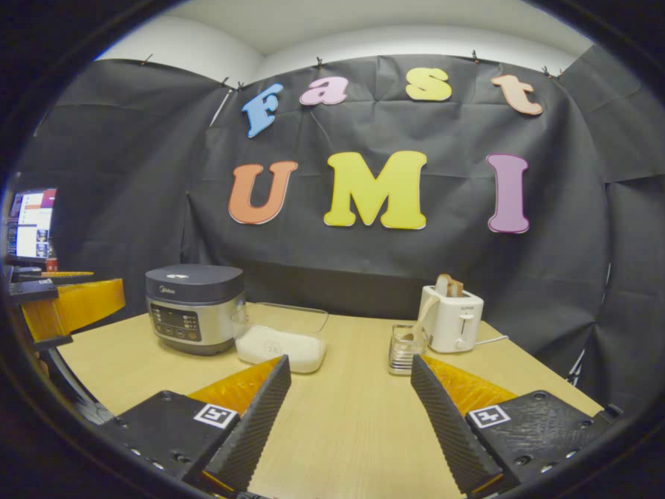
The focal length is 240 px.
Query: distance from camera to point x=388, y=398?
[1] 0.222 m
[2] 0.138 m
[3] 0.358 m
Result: 3
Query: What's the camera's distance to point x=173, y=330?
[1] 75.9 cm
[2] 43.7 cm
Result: 2
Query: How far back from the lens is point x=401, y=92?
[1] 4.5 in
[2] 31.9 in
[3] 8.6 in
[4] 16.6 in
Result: 2
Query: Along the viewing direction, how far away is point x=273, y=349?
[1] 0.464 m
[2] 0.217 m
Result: 1
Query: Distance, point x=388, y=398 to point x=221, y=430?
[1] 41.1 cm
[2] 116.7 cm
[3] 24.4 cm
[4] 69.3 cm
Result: 1
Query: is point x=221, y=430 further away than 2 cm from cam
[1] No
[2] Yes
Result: 2
